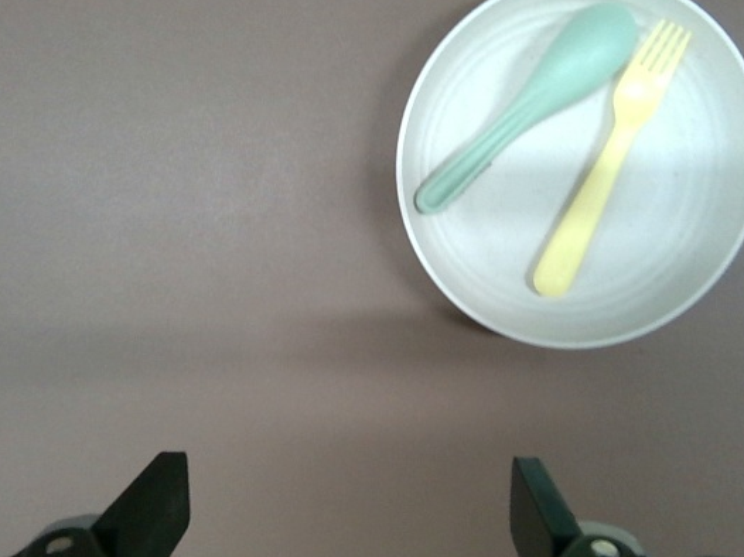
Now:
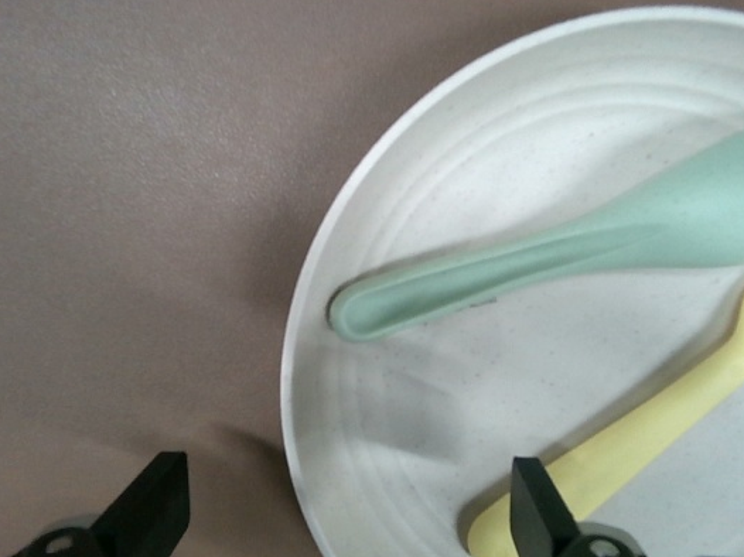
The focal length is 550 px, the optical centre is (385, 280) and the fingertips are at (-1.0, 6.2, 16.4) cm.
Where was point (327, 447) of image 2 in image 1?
[447, 270]
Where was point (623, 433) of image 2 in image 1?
[584, 199]
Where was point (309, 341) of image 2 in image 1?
[414, 222]
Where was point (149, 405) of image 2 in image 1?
[344, 302]
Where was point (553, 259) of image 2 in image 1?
[508, 129]
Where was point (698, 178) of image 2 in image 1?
[557, 55]
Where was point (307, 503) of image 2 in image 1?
[451, 294]
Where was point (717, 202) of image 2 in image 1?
[569, 64]
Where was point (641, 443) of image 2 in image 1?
[596, 199]
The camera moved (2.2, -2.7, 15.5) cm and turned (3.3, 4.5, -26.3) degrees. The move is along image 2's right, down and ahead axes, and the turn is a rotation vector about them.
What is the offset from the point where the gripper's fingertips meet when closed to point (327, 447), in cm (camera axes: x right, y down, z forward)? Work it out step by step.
Match in image 1: (447, 270)
Lens distortion: small
With the camera's turn undone = (447, 270) rotated by (-3.3, -4.5, 26.3) degrees = (396, 319)
Disparity in y = 319 − 447 = -128 px
Pixels from centre = 319 − 280 = 39 px
Depth = (focal length × move down − pixels from centre × move ahead) ÷ disparity = (550 × (-2.7) − 39 × 15.5) ÷ (-128) = (-1485 − 604.5) ÷ (-128) = -2089.5 ÷ (-128) = 16.3 cm
Right of the camera = (x − centre x) × depth ÷ focal length = (327 − 385) × 16.3 ÷ 550 = -1.7 cm
Down from the camera = (y − centre y) × depth ÷ focal length = (447 − 280) × 16.3 ÷ 550 = 4.9 cm
From the fingertips = (right, down, depth) − fingertips = (-1.7, 4.9, 16.3) − (-1.0, 6.2, 16.4) = (-0.7, -1.3, -0.1) cm
Would the fingertips close on that exact spot? maybe
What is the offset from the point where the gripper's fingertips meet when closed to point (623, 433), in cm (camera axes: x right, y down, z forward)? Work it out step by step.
Match in image 1: (584, 199)
Lens distortion: small
With the camera's turn undone = (584, 199) rotated by (-3.3, -4.5, 26.3) degrees = (545, 316)
Disparity in y = 316 − 433 = -117 px
Pixels from centre = 316 − 280 = 36 px
Depth = (focal length × move down − pixels from centre × move ahead) ÷ disparity = (550 × (-2.7) − 36 × 15.5) ÷ (-117) = (-1485 − 558) ÷ (-117) = -2043 ÷ (-117) = 17.5 cm
Right of the camera = (x − centre x) × depth ÷ focal length = (623 − 385) × 17.5 ÷ 550 = 7.6 cm
Down from the camera = (y − centre y) × depth ÷ focal length = (433 − 280) × 17.5 ÷ 550 = 4.9 cm
From the fingertips = (right, down, depth) − fingertips = (7.6, 4.9, 17.5) − (-1.0, 6.2, 16.4) = (8.6, -1.3, 1.1) cm
Would the fingertips close on that exact spot? no
